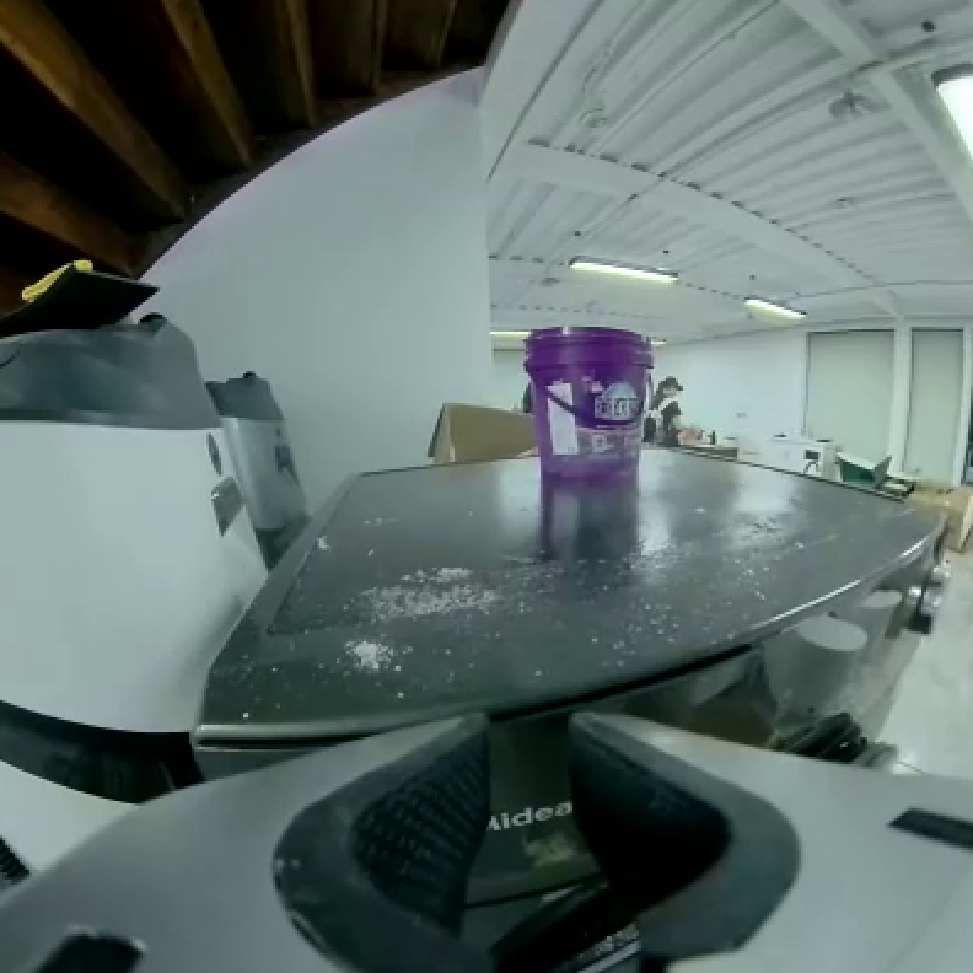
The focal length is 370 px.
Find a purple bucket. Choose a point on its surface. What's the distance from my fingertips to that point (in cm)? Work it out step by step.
Where the fingertips would meet: at (550, 701), depth ≈ 11.0 cm
Purple bucket: at (590, 374), depth ≈ 41.6 cm
Ahead = object depth − fingertip depth = 41.6 − 11.0 = 30.6 cm
Right of the fingertips ≈ 7.0 cm
Down from the fingertips ≈ -24.0 cm
Straight-line distance = √(ahead² + right² + down²) = √(30.6² + 7.0² + (-24.0)²) = 39.5 cm
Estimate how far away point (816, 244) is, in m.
2.423
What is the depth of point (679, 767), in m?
0.071
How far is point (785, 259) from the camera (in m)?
2.825
